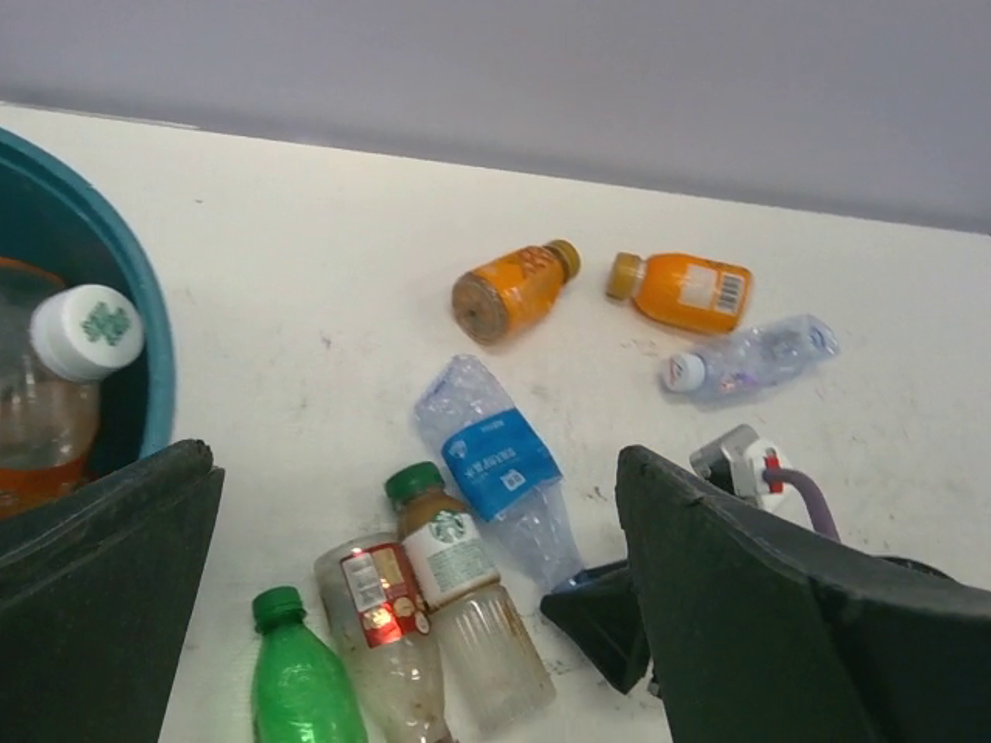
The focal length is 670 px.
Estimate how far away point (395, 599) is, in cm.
40.2
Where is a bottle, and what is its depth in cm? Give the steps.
Pixel: (491, 657)
Edges: (431, 609), (500, 576)
Size in the image = √((500 − 431)² + (609 − 576)²) = 76 px
Physical size ≈ 4.7 cm
Distance from the camera = focal length × physical size ÷ size in the image = 670 × 4.7 ÷ 76 = 41.4 cm
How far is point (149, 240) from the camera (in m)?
0.555
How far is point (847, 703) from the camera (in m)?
0.065
